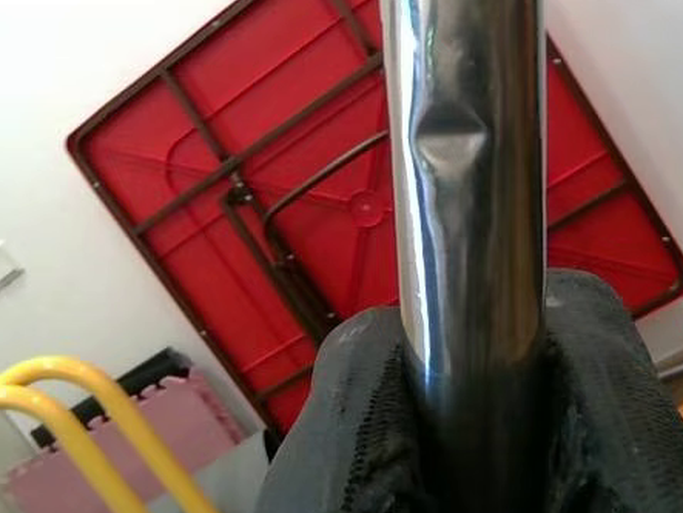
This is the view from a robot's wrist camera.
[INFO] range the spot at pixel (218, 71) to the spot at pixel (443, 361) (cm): 117
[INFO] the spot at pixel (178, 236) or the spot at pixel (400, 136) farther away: spot at pixel (178, 236)
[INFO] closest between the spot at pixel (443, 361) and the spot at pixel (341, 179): spot at pixel (443, 361)
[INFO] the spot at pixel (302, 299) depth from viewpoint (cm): 117
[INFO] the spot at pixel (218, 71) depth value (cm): 116
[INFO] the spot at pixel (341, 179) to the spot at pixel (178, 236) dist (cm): 35
